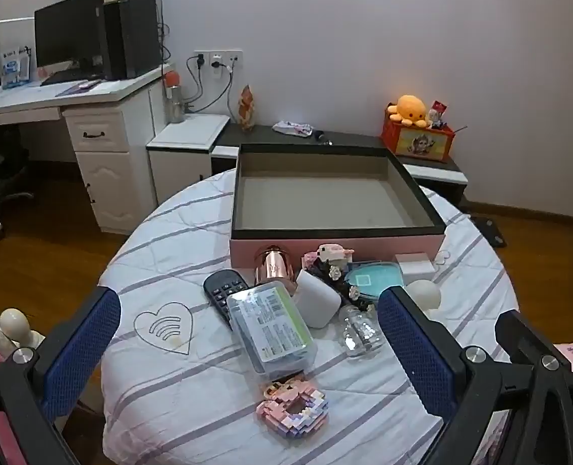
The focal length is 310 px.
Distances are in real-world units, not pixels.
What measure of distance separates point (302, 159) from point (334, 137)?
100.5 centimetres

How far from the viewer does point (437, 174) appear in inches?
50.24

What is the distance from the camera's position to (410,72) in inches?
51.74

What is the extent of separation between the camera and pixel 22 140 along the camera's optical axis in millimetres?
1638

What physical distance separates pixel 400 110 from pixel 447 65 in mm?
415

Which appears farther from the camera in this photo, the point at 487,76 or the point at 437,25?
the point at 487,76

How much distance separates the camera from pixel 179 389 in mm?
253

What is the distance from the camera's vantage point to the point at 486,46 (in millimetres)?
1156

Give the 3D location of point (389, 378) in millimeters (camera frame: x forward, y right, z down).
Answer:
(279, 107, 148)

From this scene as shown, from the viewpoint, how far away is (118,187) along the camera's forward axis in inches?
47.95

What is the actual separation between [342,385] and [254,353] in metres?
0.09

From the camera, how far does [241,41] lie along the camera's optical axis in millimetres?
1269

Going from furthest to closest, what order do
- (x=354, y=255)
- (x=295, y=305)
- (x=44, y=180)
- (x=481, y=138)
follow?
(x=44, y=180)
(x=481, y=138)
(x=354, y=255)
(x=295, y=305)

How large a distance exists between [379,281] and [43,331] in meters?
1.26

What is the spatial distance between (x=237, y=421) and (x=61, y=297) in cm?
123.5

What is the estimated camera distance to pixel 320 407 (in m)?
0.24

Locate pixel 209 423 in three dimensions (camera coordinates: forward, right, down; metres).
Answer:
(0.232, -0.061, 0.172)

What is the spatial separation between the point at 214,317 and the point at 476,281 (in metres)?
0.35

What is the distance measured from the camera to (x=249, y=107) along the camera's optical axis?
1.39m

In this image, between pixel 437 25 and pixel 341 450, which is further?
pixel 437 25

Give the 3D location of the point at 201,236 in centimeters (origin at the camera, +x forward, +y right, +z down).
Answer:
(41.8, -11.7, 0.6)

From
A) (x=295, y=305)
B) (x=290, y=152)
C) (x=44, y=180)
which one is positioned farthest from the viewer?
(x=44, y=180)
